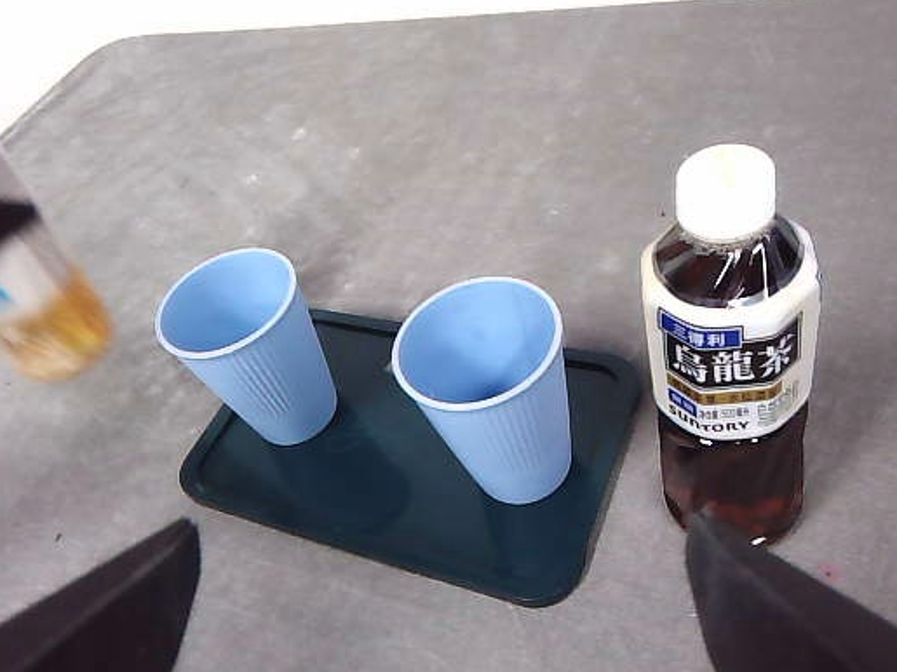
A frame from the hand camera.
whats the distance gripper tips -> the white cap at pixel (728,181)
(Unit: centimeters) A rough figure will do. Tell me briefly. -> The white cap at pixel (728,181) is 18 centimeters away.
Where is the bottle at pixel (732,275) left-right relative to the gripper fingers, and how far, in centimeters? A rough figure will do. Tell me briefly. -> Roughly 10 centimeters right for the bottle at pixel (732,275).
From the jaws, how far left or right is the tray at pixel (377,490), in centimeters? A rough figure will do. Tell me briefly. -> 4 centimeters left, more or less.
How far does the hand have to reach forward to get level with the tray at pixel (377,490), in centimeters? A rough figure will do. Tell me briefly. -> 29 centimeters more.
